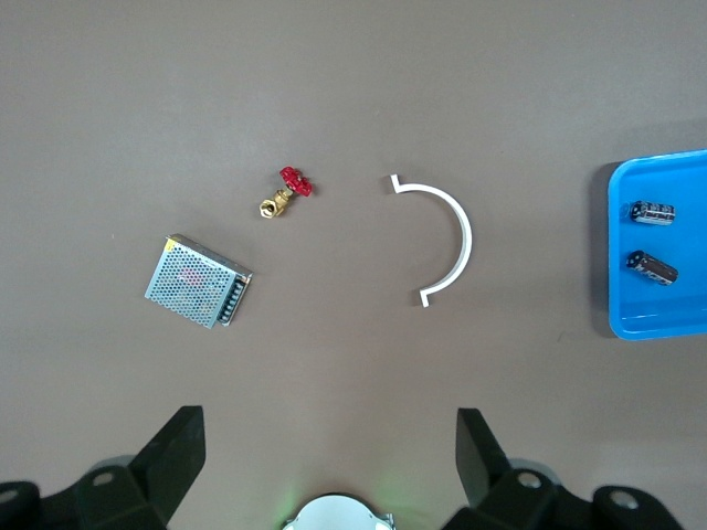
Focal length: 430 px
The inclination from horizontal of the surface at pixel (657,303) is 2 degrees.
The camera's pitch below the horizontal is 78 degrees.
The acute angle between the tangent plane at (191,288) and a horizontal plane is 3 degrees.
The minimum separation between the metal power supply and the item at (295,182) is 81 millimeters.
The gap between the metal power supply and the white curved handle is 236 millimeters.
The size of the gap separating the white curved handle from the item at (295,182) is 112 millimeters.
